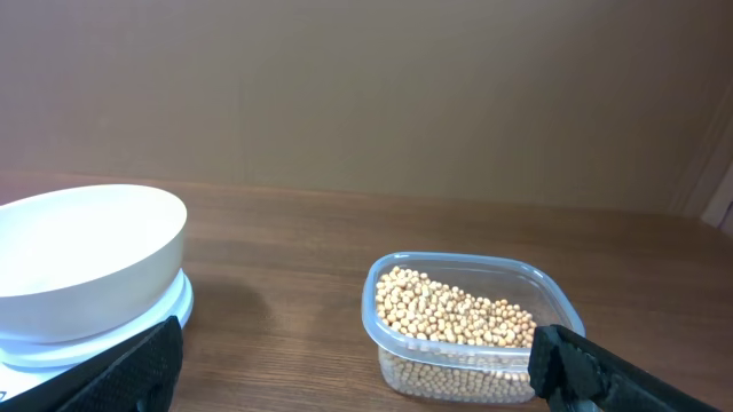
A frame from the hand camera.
What forward distance along the gripper's pointing direction separates the fingertips from the white scale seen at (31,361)? 4.6 inches
How should I move, left or right, to get my gripper in line with the white scale? Left
sideways offset the white bowl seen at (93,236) vs gripper 10.5 inches left
How far ahead, along the approach direction, is the white bowl from the gripper fingers? 9.5 inches
In the wrist image, what vertical offset does the white scale have from the end effector's pointing axis? 5.3 inches down
